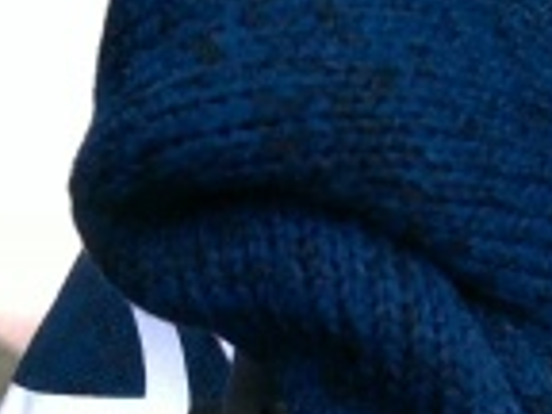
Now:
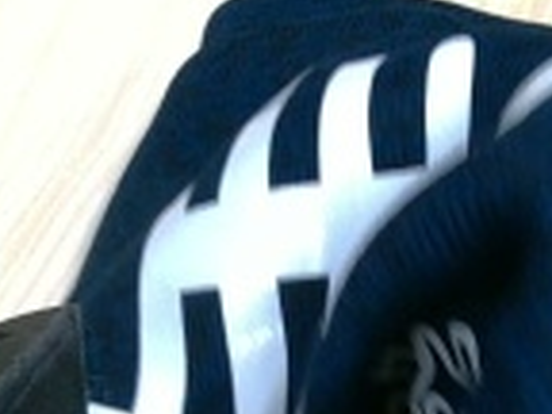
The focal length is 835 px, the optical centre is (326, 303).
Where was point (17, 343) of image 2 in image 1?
on the gripper
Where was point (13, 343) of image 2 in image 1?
on the gripper
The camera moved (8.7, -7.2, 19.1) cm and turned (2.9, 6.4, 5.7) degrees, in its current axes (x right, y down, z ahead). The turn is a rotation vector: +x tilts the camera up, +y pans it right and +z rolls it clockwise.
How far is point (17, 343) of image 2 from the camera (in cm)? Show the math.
Same point in image 1: it moves with the camera, so can't triangulate
Depth by eye ~ 8.7 cm
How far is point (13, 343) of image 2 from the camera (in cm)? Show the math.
Same point in image 1: it moves with the camera, so can't triangulate
Depth by eye ~ 8.7 cm
